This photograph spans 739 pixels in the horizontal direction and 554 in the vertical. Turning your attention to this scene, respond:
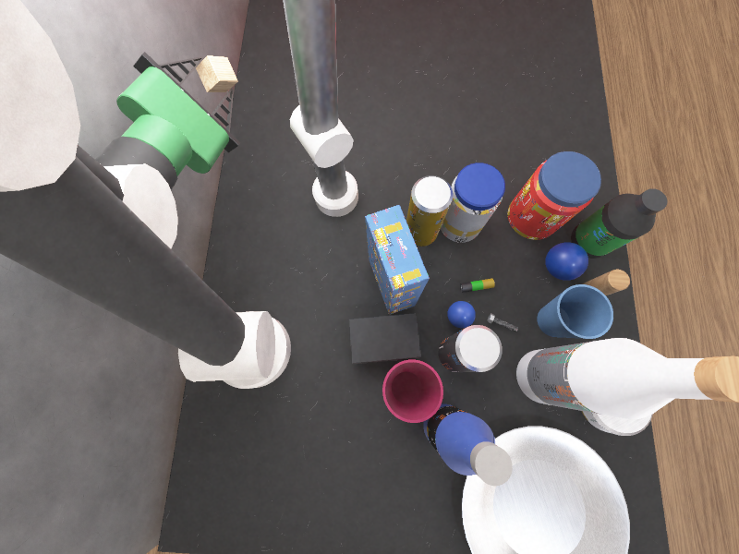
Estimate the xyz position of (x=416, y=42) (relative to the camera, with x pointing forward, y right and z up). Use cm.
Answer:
(69.4, 8.8, 44.3)

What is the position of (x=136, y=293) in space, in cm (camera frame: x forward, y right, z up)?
(25.4, -16.2, -1.1)

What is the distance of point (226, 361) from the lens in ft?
1.370

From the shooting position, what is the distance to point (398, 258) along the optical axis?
408 millimetres

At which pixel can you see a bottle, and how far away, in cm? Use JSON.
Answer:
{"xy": [467, 445], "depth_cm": 33.3}

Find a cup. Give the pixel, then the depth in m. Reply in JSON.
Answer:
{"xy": [413, 391], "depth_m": 0.529}

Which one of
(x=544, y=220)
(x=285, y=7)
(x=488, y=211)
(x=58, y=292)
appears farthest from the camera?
(x=544, y=220)

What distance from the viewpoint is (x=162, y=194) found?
0.350 meters

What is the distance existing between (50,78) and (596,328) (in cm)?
56.7

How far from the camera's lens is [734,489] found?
3.537 ft

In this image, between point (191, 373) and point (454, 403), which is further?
point (454, 403)

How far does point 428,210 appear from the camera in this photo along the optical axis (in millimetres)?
463

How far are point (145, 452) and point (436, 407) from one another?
39.5 centimetres

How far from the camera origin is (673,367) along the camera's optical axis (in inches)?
11.05

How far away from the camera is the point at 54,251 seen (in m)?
0.197

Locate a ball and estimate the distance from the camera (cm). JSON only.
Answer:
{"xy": [566, 260], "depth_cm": 52.2}

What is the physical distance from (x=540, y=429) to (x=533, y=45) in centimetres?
67.0

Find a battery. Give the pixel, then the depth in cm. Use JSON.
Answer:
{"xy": [477, 285], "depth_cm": 55.6}

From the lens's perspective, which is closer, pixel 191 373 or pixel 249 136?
pixel 191 373

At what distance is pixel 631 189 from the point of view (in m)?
1.330

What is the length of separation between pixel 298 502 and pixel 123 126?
0.525 metres
